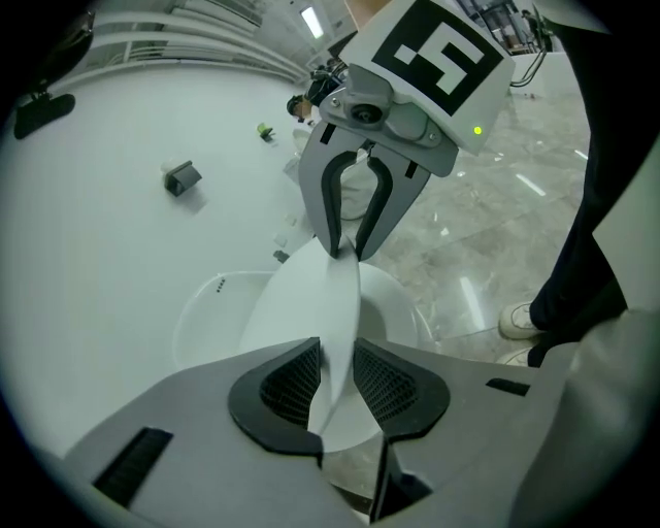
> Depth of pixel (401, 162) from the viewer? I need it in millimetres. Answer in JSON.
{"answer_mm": 95}
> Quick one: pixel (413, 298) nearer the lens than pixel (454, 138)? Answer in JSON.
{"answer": false}
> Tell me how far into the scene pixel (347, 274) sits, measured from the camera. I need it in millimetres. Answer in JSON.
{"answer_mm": 135}
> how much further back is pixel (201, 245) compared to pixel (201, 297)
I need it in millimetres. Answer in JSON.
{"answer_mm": 270}
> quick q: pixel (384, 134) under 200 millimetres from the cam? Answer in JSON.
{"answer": true}
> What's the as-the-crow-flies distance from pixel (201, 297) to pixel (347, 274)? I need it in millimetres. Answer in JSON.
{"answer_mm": 483}
